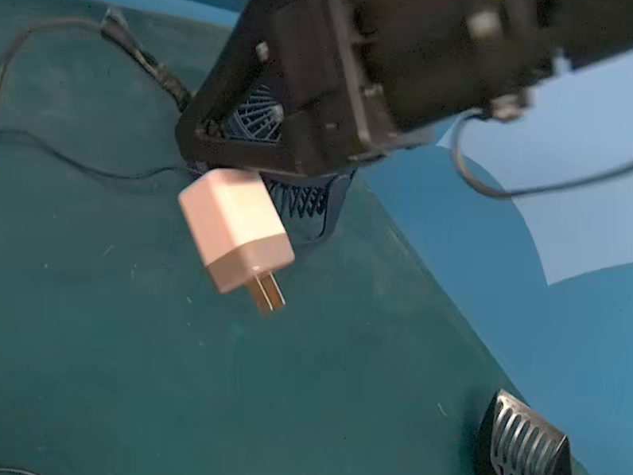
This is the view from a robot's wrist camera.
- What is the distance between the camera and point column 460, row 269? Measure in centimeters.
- Point column 460, row 269 sits about 64 centimetres away.
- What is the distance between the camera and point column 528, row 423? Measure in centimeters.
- Point column 528, row 423 sits about 49 centimetres away.
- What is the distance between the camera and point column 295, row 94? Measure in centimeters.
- Point column 295, row 94 sits about 20 centimetres away.
